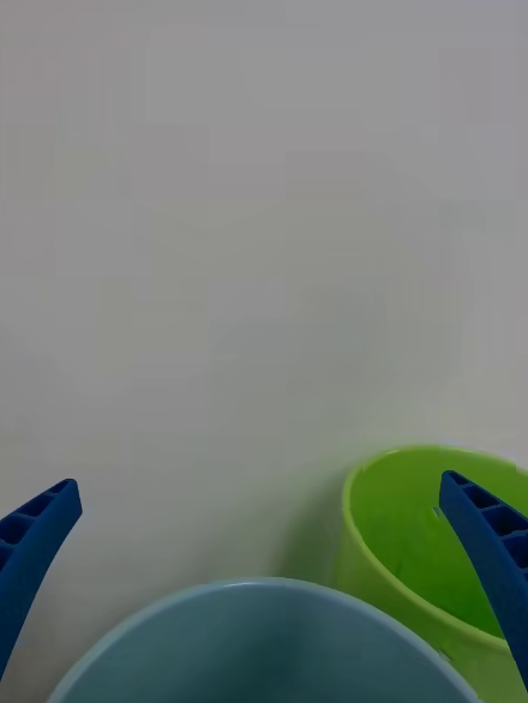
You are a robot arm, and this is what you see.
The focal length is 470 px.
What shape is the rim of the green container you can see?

Round

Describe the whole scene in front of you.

Two open, round containers, one greyish blue and one bright green, sit at the bottom of the view on a plain, pale surface. The green one is to the right and partly hidden behind one of your blue gripper fingers. The rest of the view is empty apart from some soft shadows.

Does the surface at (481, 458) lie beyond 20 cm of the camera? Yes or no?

Yes.

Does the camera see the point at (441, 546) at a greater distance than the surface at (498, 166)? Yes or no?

Yes.

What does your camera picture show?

It shows a blue-grey container and a lime-green container, both open, between and behind your two blue gripper fingers against a plain pale background.

